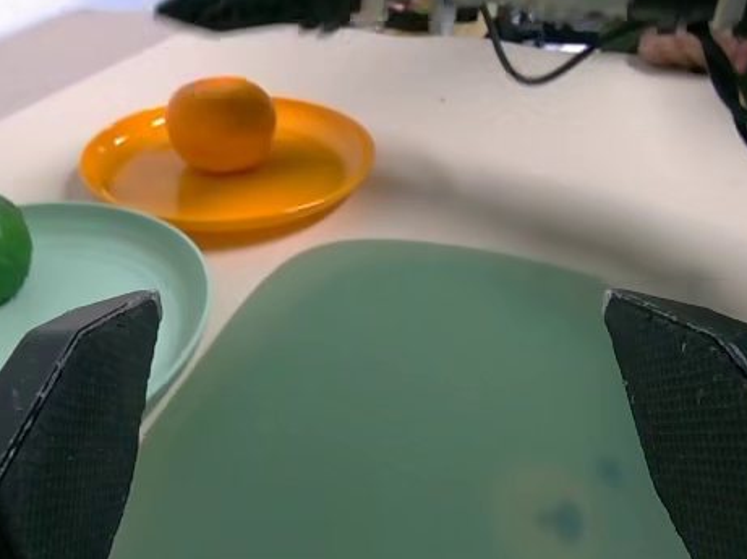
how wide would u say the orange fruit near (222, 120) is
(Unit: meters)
0.072
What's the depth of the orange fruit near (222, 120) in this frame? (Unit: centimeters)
40.7
